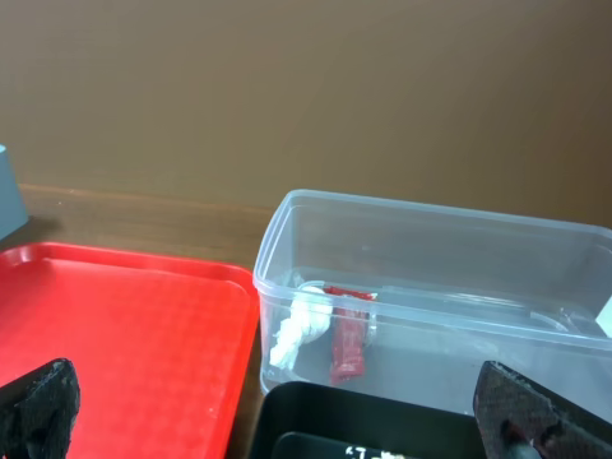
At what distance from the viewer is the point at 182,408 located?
0.298m

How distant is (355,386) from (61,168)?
56.9 centimetres

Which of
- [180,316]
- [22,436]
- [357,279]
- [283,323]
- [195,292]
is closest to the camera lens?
[22,436]

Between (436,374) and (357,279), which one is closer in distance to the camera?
(436,374)

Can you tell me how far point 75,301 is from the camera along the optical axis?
0.390 metres

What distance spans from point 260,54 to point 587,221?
511mm

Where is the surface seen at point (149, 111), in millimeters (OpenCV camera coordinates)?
(-225, -170, 578)

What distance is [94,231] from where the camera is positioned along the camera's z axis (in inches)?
20.53

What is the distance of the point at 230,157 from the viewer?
602 millimetres

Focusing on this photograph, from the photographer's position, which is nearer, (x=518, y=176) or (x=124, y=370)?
(x=124, y=370)

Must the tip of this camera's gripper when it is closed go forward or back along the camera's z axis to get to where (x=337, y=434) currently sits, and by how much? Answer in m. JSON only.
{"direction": "forward", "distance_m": 0.195}

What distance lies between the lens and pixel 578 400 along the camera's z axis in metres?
0.286

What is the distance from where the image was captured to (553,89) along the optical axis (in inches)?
21.13

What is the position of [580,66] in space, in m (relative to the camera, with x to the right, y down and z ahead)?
(0.333, -0.198, 0.523)

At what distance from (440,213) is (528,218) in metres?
0.083

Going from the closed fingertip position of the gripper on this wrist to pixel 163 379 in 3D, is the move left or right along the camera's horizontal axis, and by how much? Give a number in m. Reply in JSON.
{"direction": "left", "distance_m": 0.106}

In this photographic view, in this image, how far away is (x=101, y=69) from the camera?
55.5 centimetres

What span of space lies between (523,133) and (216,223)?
1.405ft

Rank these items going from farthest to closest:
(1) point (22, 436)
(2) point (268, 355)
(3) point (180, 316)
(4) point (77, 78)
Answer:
(4) point (77, 78)
(3) point (180, 316)
(2) point (268, 355)
(1) point (22, 436)

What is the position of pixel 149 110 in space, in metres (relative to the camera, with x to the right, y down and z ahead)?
(-0.225, -0.171, 0.577)

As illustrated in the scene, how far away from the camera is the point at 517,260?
0.424m

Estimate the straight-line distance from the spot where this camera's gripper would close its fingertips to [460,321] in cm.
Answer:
19.5

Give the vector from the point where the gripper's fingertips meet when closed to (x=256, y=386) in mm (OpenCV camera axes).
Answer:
(-32, 89, 229)

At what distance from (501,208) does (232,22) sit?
45.0 cm

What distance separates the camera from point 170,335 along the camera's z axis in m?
0.364

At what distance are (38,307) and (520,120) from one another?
1.983 ft

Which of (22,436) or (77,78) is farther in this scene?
(77,78)
